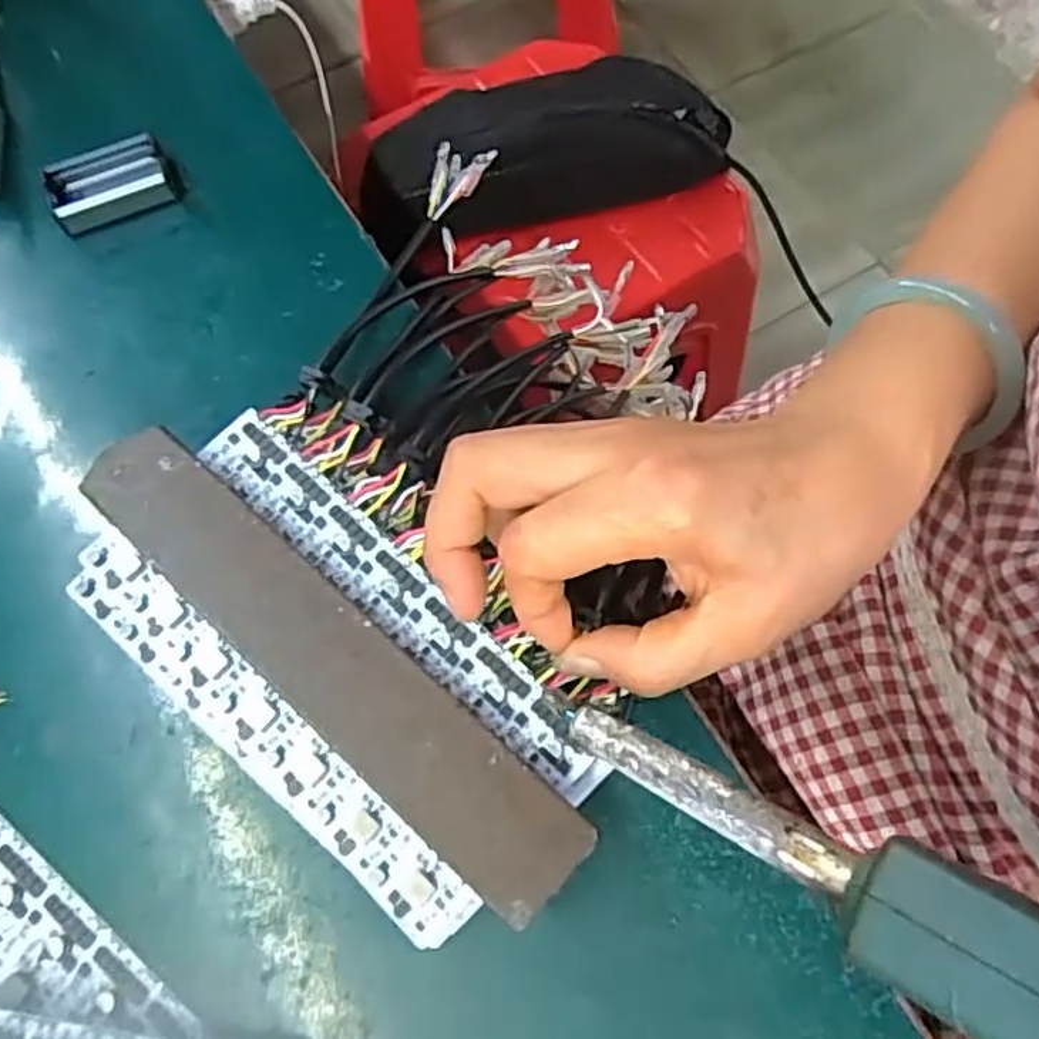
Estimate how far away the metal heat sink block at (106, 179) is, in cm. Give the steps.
Edge pixels: (49, 205), (175, 162)
Real size ≈ 5.9 cm
Apparent size = √((175 - 49)² + (205 - 162)²) = 133 px
Focal length ≈ 830 px
Distance from the camera = focal length · real size / apparent size = 830 · 5.9 / 133 = 36.8 cm
